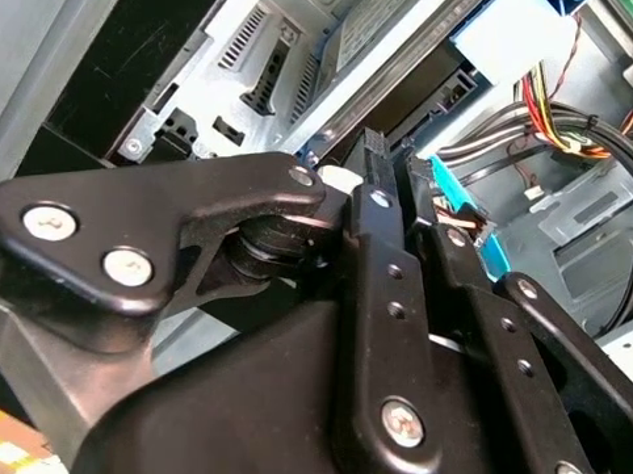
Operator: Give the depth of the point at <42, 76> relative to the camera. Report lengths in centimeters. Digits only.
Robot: 34.0
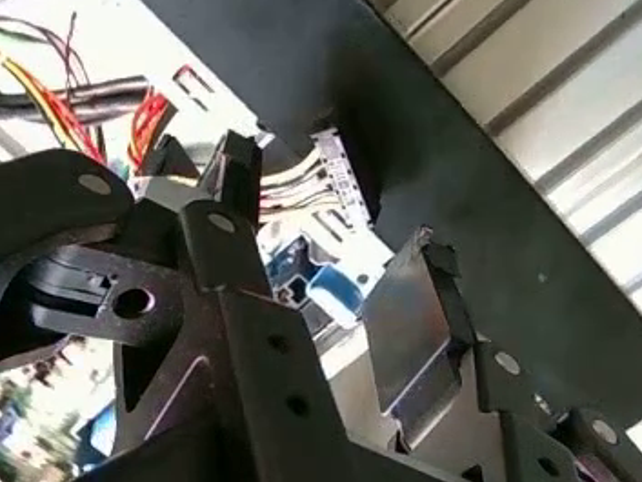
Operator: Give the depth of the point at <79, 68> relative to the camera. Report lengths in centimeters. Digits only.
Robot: 32.2
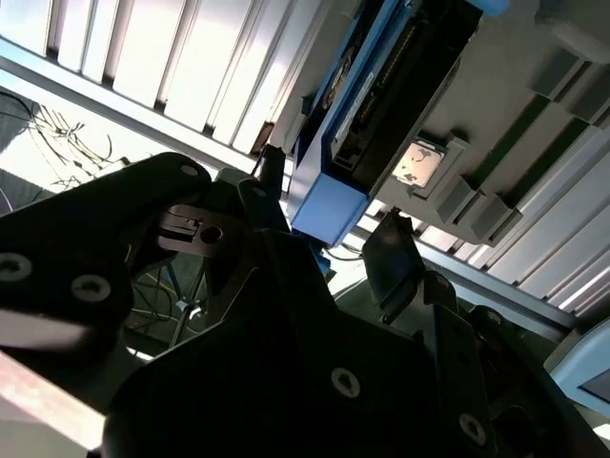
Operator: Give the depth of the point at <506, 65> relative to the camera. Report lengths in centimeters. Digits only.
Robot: 25.5
